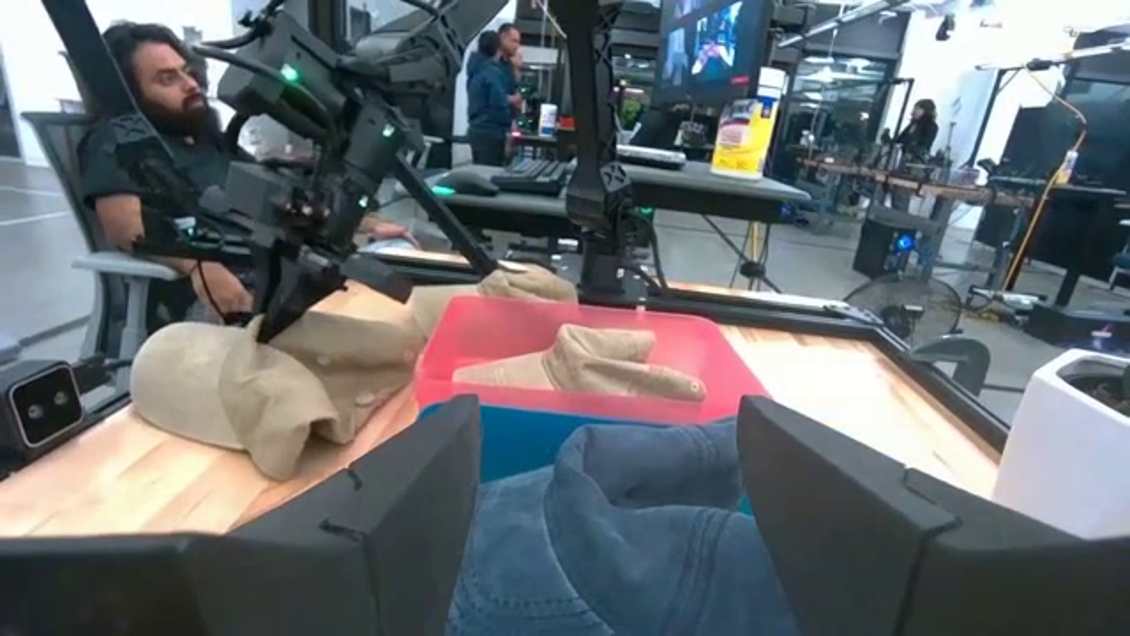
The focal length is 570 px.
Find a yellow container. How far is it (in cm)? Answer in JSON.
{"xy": [751, 131], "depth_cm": 113.7}
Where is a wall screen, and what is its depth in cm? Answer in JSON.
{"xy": [715, 45], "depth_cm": 115.9}
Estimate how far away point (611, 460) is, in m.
0.278
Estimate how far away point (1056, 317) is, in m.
3.433
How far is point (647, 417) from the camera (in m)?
0.394
